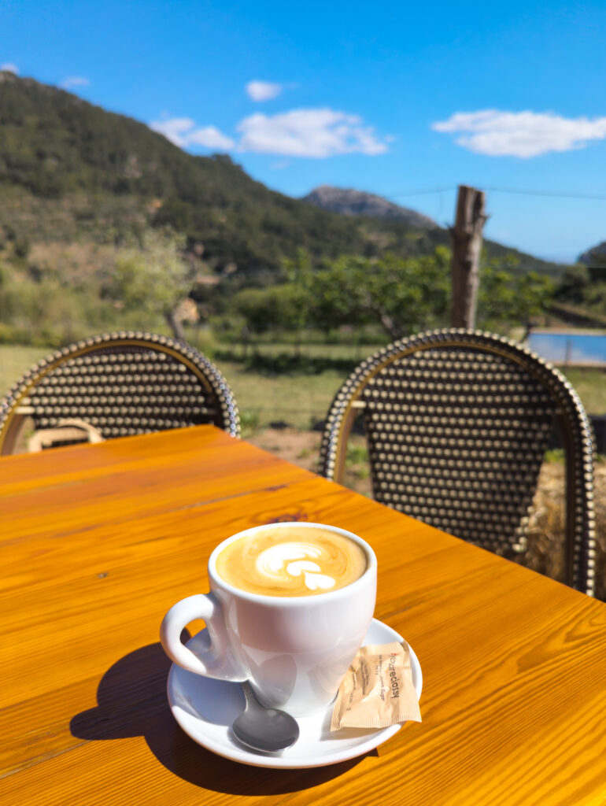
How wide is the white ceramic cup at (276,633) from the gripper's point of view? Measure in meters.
0.100 meters
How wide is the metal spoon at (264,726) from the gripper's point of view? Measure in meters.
0.031 meters
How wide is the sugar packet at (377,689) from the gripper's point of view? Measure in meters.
0.050 meters
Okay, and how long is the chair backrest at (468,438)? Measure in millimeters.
481 millimeters
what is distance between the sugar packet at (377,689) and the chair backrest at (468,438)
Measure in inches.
31.5 inches
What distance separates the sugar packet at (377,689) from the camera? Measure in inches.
14.8 inches
